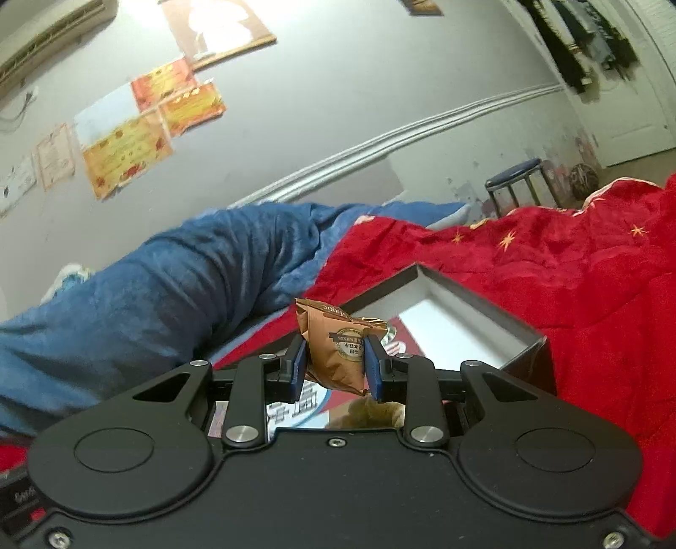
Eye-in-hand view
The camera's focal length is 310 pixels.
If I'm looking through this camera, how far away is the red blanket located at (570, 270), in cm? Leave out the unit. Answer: 21.7
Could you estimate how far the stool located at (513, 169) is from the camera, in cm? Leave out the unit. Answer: 120.9
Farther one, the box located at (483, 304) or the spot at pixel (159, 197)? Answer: spot at pixel (159, 197)
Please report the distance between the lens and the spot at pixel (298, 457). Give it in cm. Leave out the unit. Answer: 5.0
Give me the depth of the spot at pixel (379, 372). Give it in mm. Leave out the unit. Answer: 96
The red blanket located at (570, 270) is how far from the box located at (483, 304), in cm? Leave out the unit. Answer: 11.2
